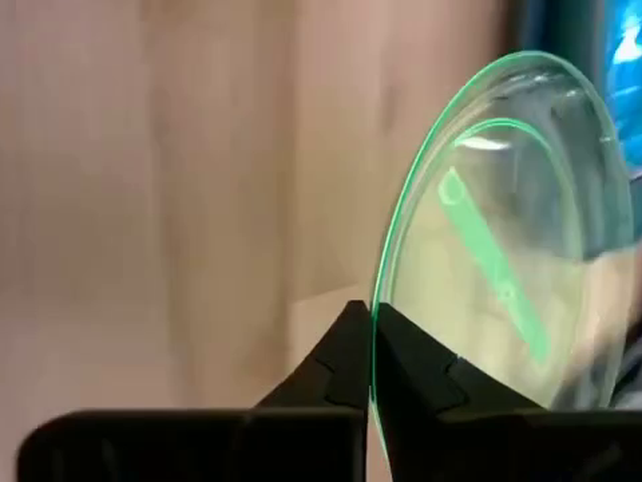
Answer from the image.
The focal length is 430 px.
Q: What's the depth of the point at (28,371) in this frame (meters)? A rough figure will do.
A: 0.10 meters
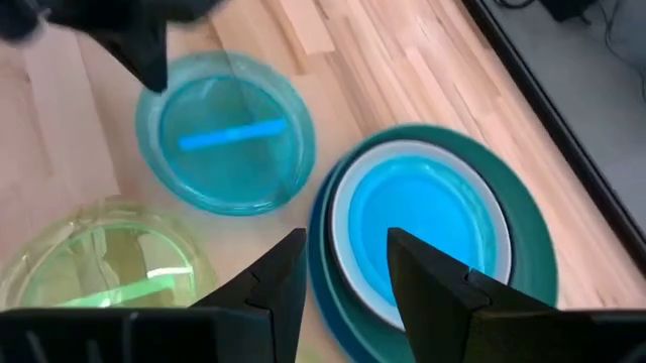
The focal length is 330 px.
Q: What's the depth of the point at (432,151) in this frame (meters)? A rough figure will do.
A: 0.35 meters
